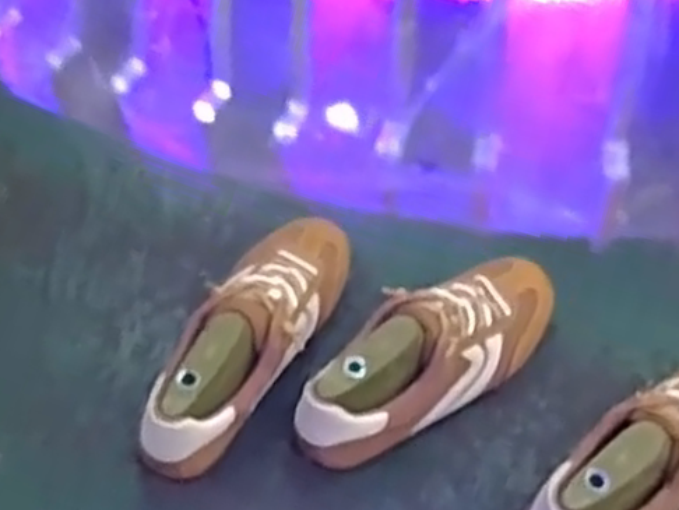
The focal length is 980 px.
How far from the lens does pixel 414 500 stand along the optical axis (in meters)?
0.740

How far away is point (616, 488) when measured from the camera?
2.208 ft

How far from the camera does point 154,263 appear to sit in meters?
0.869

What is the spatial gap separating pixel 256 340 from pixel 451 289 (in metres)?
0.170

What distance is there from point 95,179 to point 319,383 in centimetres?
37.3

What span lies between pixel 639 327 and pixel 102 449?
1.472ft

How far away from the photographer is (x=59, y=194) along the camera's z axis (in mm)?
931

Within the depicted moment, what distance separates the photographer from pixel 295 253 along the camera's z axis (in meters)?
0.810

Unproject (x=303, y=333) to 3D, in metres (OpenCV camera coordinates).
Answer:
(-0.029, 0.062, 0.784)

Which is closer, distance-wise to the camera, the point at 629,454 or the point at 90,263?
the point at 629,454

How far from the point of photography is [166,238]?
0.892 metres

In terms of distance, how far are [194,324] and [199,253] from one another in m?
0.153

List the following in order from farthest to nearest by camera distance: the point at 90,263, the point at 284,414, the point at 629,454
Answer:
1. the point at 90,263
2. the point at 284,414
3. the point at 629,454

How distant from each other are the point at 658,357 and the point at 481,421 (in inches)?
6.47

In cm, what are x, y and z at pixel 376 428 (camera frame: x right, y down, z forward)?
(2.6, 12.5, 71.9)

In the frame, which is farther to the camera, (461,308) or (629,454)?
(461,308)

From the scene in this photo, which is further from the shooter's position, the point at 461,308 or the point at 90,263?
the point at 90,263

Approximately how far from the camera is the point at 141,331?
2.662 feet

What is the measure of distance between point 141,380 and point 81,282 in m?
0.124

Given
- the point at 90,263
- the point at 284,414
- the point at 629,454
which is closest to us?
the point at 629,454

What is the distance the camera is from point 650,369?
2.704ft

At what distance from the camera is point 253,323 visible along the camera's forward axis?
72.1 cm

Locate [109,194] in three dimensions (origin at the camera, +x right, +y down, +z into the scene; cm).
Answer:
(-22.4, -5.9, 94.2)
